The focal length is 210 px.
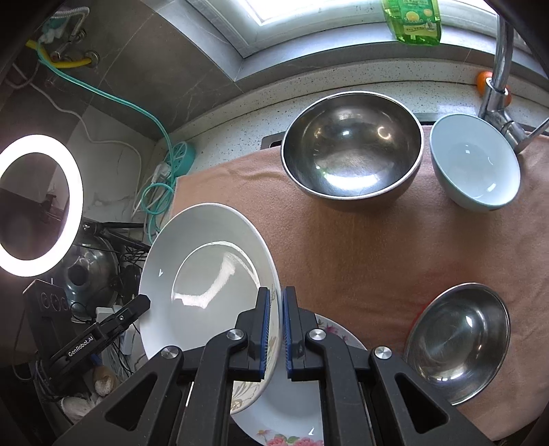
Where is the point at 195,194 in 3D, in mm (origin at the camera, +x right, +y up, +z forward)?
(-151, 83, 375)

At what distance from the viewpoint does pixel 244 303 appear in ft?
0.521

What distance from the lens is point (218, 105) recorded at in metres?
0.411

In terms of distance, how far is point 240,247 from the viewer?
0.168 metres

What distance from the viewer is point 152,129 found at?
48.2cm

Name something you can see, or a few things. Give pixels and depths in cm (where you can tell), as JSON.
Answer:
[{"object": "faucet", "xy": [497, 85]}, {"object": "small steel bowl", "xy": [460, 339]}, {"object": "plain white plate", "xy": [205, 274], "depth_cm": 18.7}, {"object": "ring light", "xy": [37, 205]}, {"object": "large steel bowl", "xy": [353, 151], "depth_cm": 21.6}, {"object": "pale blue bowl", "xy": [475, 161]}]

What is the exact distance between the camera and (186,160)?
0.459 metres

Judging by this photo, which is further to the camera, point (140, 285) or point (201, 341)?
point (140, 285)

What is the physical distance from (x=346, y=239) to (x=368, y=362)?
0.169 m

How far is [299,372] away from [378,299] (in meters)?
0.160

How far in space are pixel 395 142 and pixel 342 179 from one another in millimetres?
74

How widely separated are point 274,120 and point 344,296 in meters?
0.347

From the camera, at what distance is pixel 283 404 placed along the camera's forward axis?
203mm

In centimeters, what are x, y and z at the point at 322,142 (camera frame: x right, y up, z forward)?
(5.4, 11.1, 22.3)

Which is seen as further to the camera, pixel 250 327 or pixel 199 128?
pixel 199 128

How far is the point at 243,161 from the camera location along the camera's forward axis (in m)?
0.335

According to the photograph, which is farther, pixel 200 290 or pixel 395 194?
pixel 200 290

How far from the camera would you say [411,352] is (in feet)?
0.444
